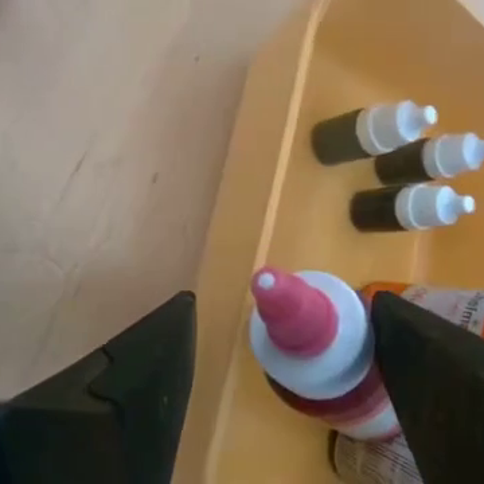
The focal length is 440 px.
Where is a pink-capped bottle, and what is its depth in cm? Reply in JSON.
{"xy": [309, 330], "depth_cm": 8.6}
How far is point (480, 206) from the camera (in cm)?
20.0
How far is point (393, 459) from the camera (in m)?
0.14
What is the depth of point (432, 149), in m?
0.18
